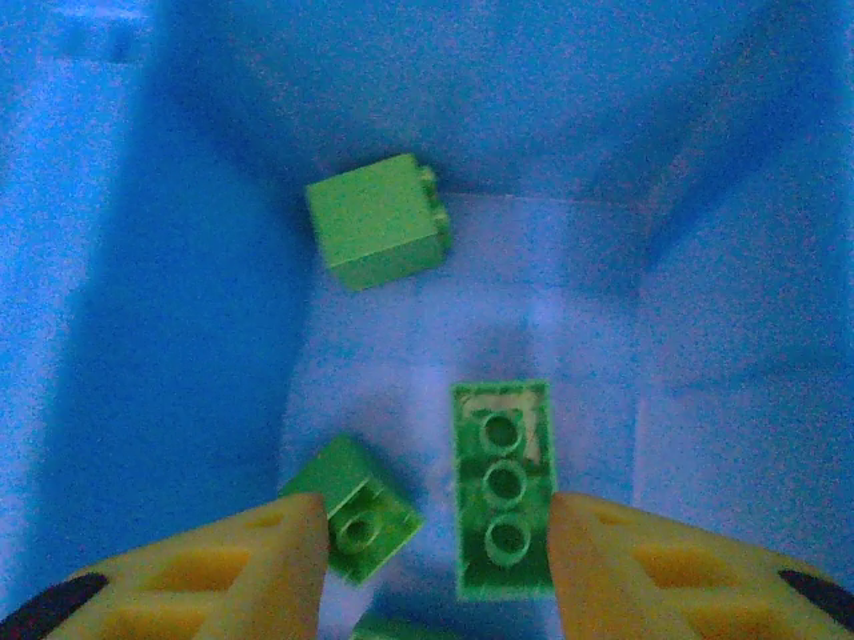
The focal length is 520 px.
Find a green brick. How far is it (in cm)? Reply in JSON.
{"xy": [371, 520], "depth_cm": 16.8}
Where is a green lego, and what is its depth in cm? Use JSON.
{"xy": [378, 214], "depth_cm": 17.4}
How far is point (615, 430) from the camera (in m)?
0.182
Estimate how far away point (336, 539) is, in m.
0.168
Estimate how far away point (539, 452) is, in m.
0.168
